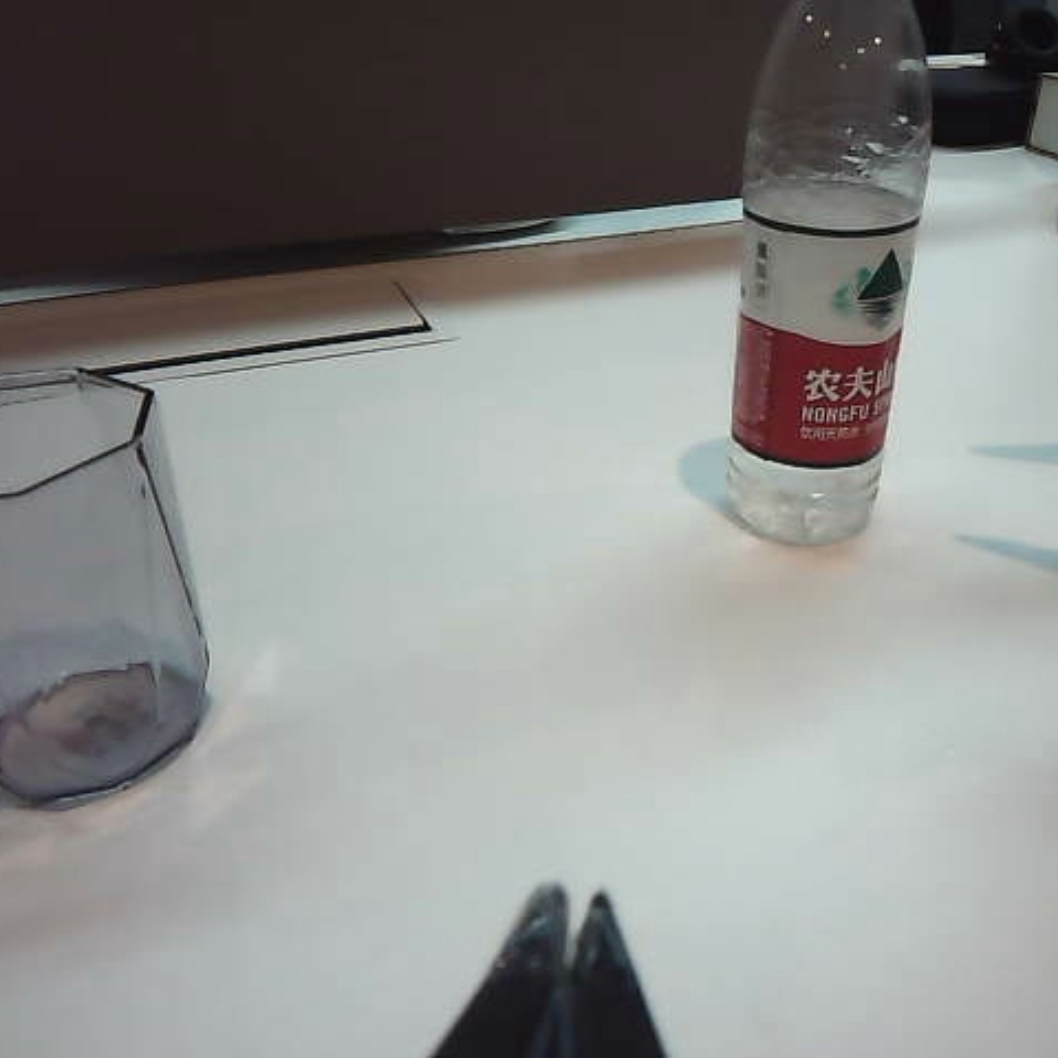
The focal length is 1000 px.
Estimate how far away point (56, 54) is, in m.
0.547
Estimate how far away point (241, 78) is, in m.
0.591
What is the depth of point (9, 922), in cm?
25.4
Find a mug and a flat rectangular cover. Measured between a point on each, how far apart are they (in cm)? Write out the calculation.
Mug: pixel (60, 598), depth: about 25.2 cm
Flat rectangular cover: pixel (236, 333), depth: about 58.1 cm
Difference in the image plane: about 16.4 cm
Depth difference = 58.1 - 25.2 = 32.9 cm
Total distance = sqrt(difference in the image plane^2 + depth difference^2) = sqrt(16.4^2 + 32.9^2) = 36.8 cm
